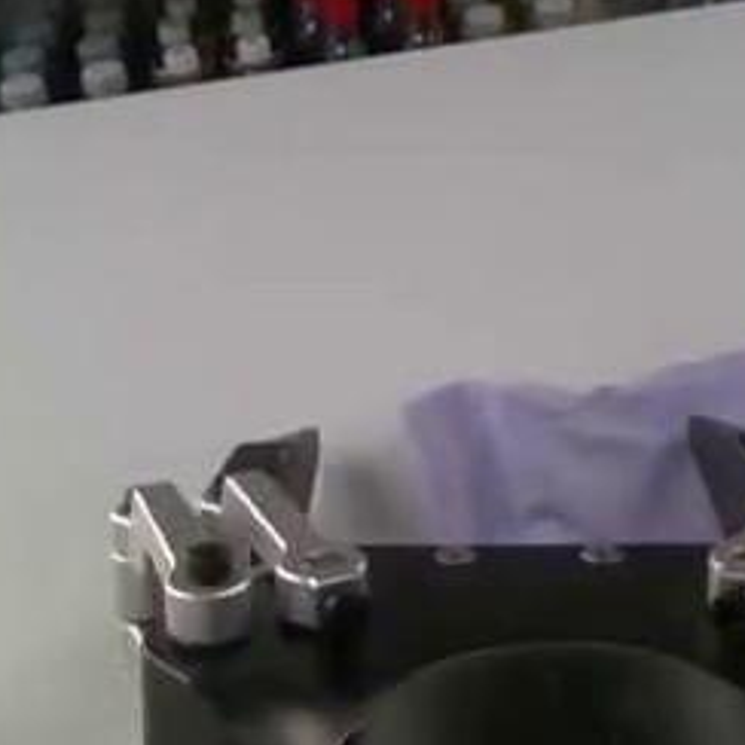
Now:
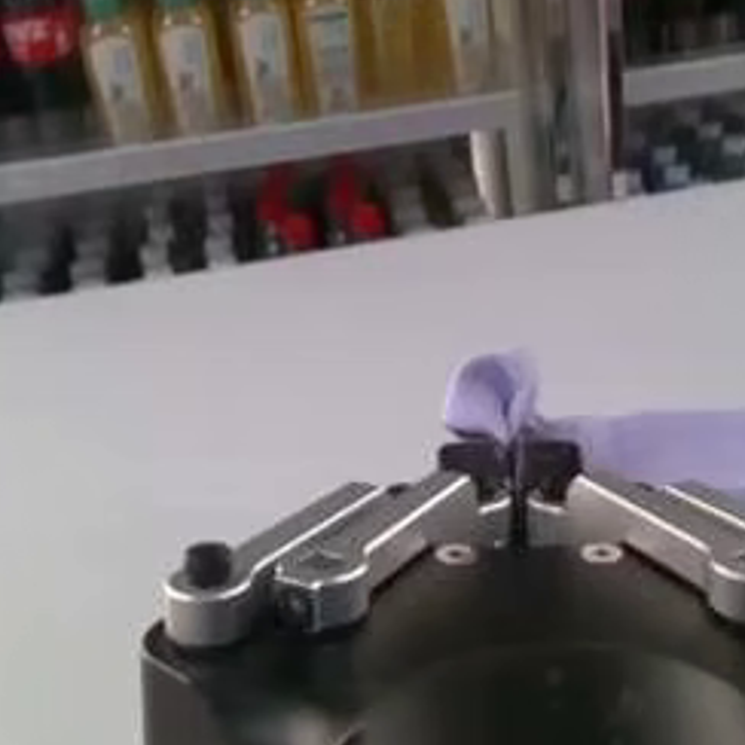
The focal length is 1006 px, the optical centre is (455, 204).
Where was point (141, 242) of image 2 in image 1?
[159, 17]
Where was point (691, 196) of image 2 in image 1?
out of view
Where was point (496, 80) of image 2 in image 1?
out of view
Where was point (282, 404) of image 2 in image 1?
[391, 303]
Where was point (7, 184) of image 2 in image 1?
out of view
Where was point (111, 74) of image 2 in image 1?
out of view
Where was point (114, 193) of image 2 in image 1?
out of view
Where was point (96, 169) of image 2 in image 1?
out of view
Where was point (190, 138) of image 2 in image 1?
out of view
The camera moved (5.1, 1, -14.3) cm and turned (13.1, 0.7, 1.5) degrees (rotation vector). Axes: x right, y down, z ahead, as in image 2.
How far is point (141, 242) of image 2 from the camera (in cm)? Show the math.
Match in image 1: (159, 17)
Lens distortion: small
Corrected for the turn = (159, 17) rotated by (-13.1, -0.7, -1.5) degrees = (148, 257)
Disparity in y = 257 - 242 = 15 px
Pixels from centre = 257 - 204 = 53 px
Depth = (focal length · move down - pixels from centre · move ahead) / disparity = (1006 · 1 - 53 · (-14.3)) / 15 = (1006 - (-757.9)) / 15 = 1763.9 / 15 = 117.6 cm
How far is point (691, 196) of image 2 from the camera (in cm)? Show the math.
Match in image 1: out of view, so can't triangulate
Depth by eye ≈ 58.3 cm
